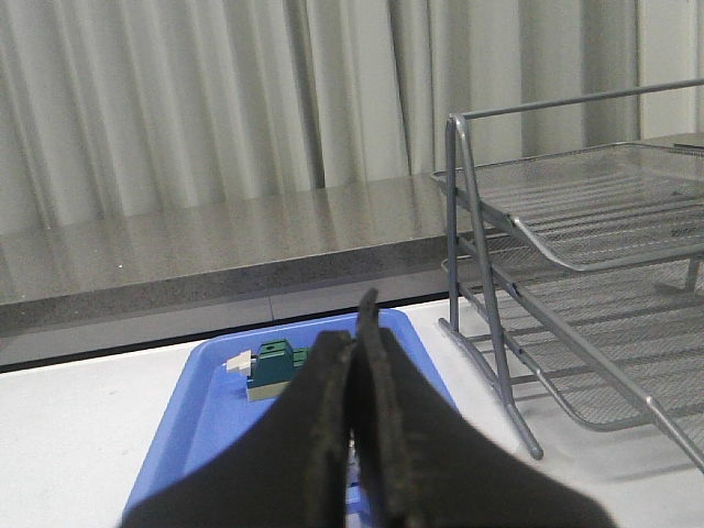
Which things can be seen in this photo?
A blue tray, a dark green object, a metal wire rack, a pale curtain, a stone-like ledge and a dark gripper part are in view.
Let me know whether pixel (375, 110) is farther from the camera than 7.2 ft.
no
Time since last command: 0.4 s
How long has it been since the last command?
It has been 0.4 s since the last command.
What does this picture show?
A dark, blurry gripper is in front of a blue tray holding a dark green object, with a metal wire rack to the right and a pale curtain behind.
